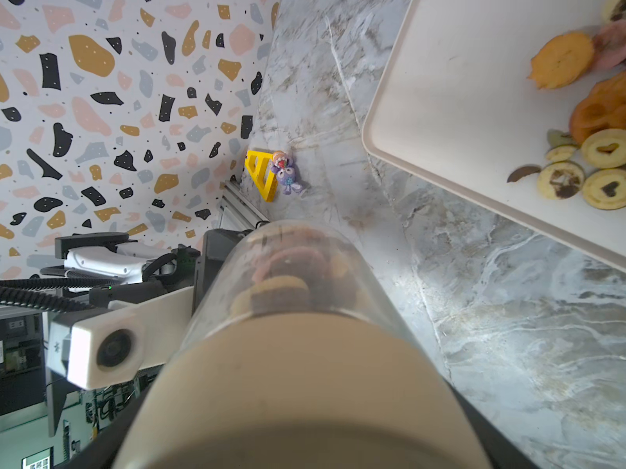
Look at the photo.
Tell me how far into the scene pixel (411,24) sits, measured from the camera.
approx. 33.7 cm

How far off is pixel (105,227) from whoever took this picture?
approx. 58.3 cm

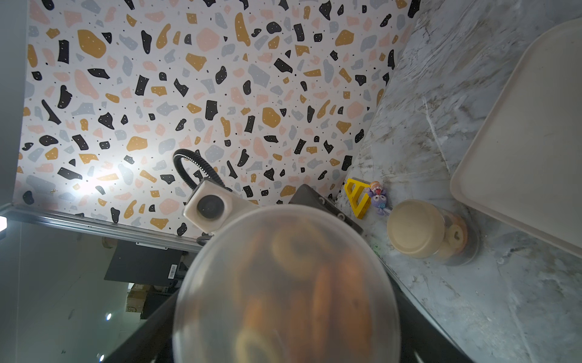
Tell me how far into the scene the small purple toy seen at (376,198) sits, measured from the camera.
approx. 50.5 cm

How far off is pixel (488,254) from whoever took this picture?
approx. 30.4 cm

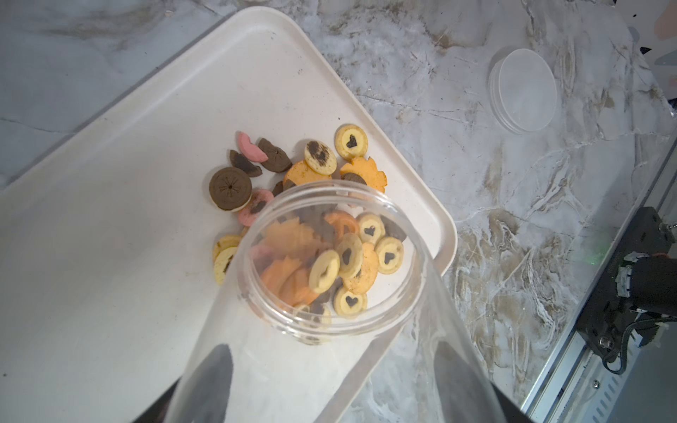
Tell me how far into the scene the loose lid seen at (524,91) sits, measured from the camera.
approx. 27.4 cm

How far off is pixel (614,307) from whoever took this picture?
approx. 29.2 cm

